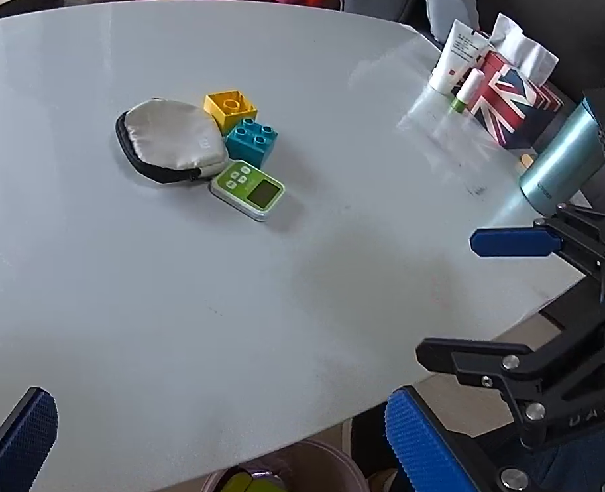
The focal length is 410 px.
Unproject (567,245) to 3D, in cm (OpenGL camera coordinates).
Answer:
(16.1, 0.4, -20.8)

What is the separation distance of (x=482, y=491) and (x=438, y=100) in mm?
540

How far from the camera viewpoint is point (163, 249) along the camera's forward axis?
24.3 centimetres

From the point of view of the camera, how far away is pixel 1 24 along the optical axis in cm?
34.3

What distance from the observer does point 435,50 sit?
667 millimetres

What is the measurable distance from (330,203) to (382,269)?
0.066 m

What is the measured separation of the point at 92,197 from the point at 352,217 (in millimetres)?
193

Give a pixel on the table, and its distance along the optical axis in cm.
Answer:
(19, 244), 20.8 cm

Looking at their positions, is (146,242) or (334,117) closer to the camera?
(146,242)

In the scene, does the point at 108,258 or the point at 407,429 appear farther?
the point at 108,258

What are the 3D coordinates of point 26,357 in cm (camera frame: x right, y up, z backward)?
(-14.5, -5.8, -17.4)

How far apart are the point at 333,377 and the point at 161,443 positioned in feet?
0.352

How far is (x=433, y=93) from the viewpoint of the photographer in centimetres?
53.0

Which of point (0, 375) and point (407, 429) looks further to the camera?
point (0, 375)

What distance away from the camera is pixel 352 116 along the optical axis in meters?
0.409

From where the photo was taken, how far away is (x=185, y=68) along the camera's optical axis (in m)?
0.370

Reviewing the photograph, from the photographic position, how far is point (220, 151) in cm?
28.6

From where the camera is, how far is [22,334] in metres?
0.180
